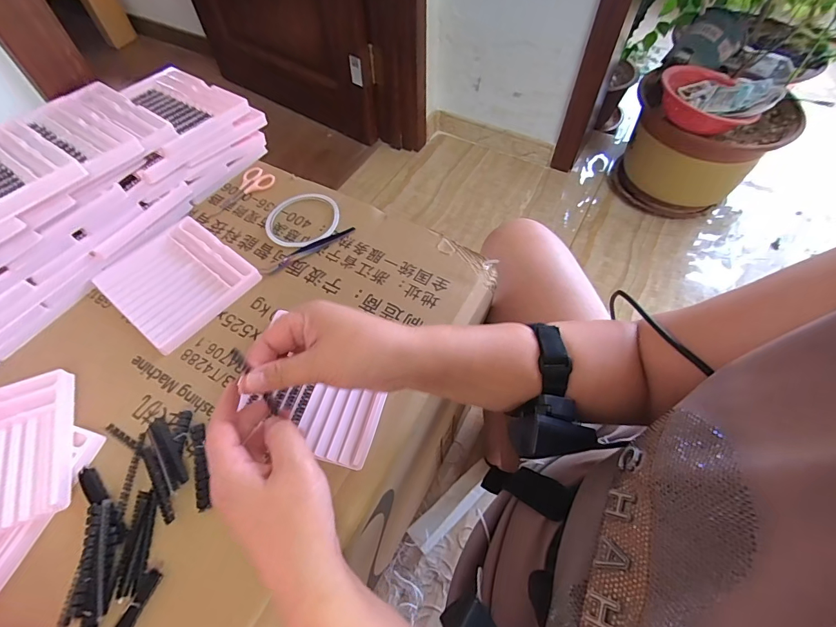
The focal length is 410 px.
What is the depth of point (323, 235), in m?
0.524
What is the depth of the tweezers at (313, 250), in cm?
50.2
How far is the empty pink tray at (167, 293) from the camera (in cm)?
47.7
